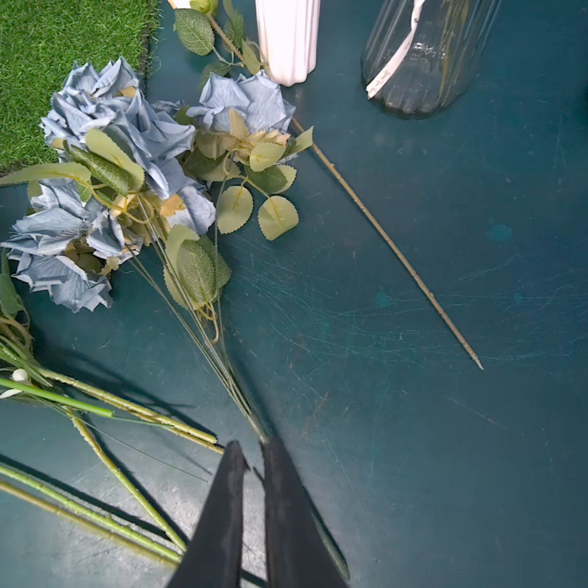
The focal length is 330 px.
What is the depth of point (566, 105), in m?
0.318
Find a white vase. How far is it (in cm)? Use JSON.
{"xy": [287, 19], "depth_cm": 28.5}
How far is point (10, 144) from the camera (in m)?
0.368
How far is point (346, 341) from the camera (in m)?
0.283
